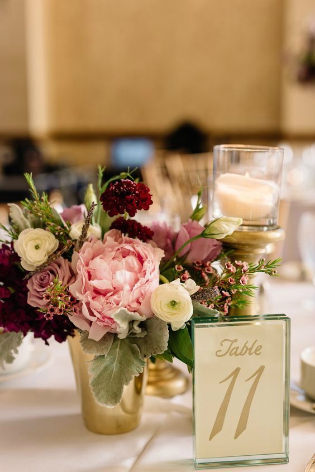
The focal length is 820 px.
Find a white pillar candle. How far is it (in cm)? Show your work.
Location: (246, 197)
Edge pixels: (215, 190), (277, 203)
Apparent span = sqrt((277 - 215)^2 + (203 - 190)^2) = 63 px
Physical span ≈ 7.5 cm
Depth = focal length * physical span / apparent span = 820 * 7.5 / 63 = 97.6 cm
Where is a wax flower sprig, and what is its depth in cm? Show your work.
Location: (234, 285)
Edge pixels: (201, 304), (278, 258)
Apparent span = sqrt((278 - 201)^2 + (304 - 258)^2) = 90 px
Physical span ≈ 10.0 cm
Depth = focal length * physical span / apparent span = 820 * 10.0 / 90 = 91.1 cm
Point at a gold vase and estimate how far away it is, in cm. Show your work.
Location: (98, 412)
Edge pixels: (68, 338), (132, 428)
Apparent span = sqrt((132 - 68)^2 + (428 - 338)^2) = 110 px
Physical span ≈ 13.1 cm
Depth = focal length * physical span / apparent span = 820 * 13.1 / 110 = 97.7 cm
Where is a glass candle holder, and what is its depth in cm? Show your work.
Location: (248, 184)
Edge pixels: (240, 144), (257, 230)
Apparent span = sqrt((257 - 240)^2 + (230 - 144)^2) = 88 px
Physical span ≈ 10.4 cm
Depth = focal length * physical span / apparent span = 820 * 10.4 / 88 = 96.9 cm
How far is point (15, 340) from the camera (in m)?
0.986
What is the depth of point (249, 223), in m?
0.981
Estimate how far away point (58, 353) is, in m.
1.235
